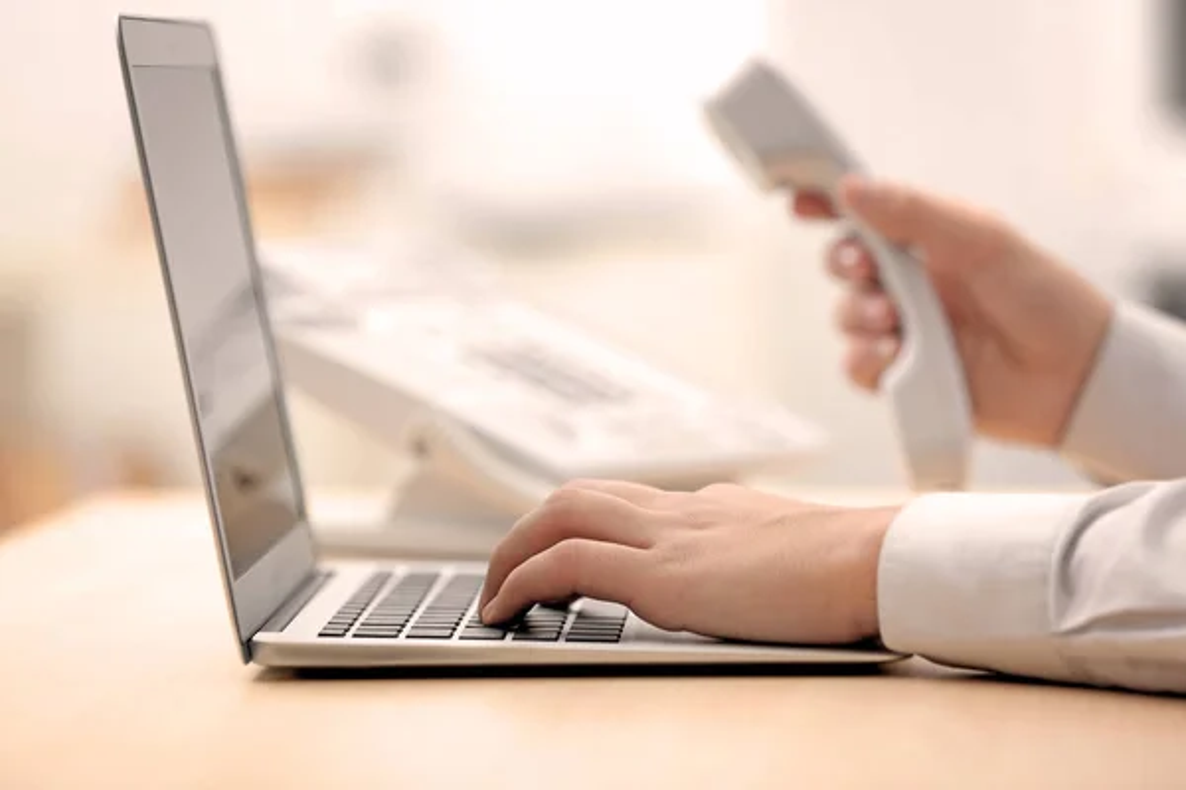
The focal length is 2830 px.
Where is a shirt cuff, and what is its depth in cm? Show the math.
Position in the image: (975, 581)
Opposite edges: (882, 638), (1082, 504)
Span in the image = √((1082 − 882)² + (638 − 504)²) = 241 px
True span ≈ 8.0 cm
Distance = focal length × true span / span in the image = 2830 × 8.0 / 241 = 93.9 cm
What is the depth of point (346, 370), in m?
1.298
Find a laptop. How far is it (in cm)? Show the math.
Position in the image: (267, 461)
Opposite edges: (119, 22), (487, 662)
Span in the image = √((487 − 119)² + (662 − 22)²) = 738 px
True span ≈ 26.5 cm
Distance = focal length × true span / span in the image = 2830 × 26.5 / 738 = 101.6 cm
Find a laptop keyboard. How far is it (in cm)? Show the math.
Position in the image: (461, 615)
Opposite edges: (342, 607), (623, 627)
Span in the image = √((623 − 342)² + (627 − 607)²) = 282 px
True span ≈ 10.0 cm
Distance = focal length × true span / span in the image = 2830 × 10.0 / 282 = 100.4 cm
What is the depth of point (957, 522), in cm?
95.6
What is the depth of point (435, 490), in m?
1.296
